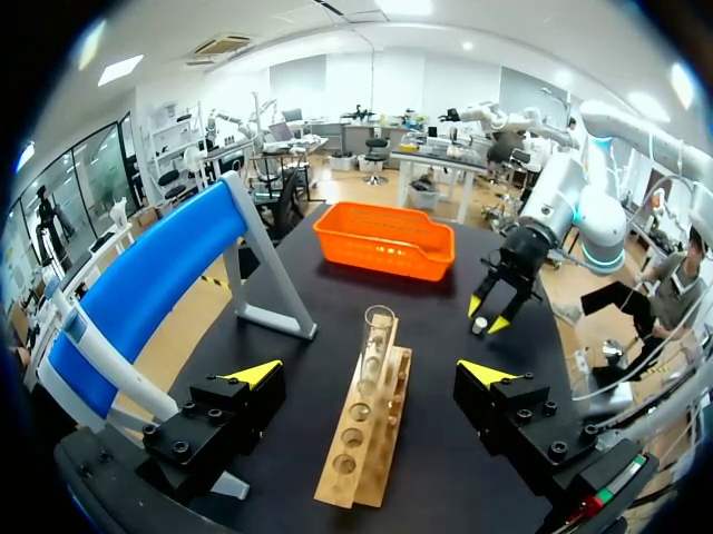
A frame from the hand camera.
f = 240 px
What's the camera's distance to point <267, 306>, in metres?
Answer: 0.430 m.
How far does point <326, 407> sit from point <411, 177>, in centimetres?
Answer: 292.4 cm.
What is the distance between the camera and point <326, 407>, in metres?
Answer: 0.293 m.
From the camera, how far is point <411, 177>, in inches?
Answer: 108.4 in.
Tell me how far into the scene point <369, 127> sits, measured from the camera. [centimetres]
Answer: 328.2 cm.
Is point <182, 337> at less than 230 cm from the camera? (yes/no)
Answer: Yes.
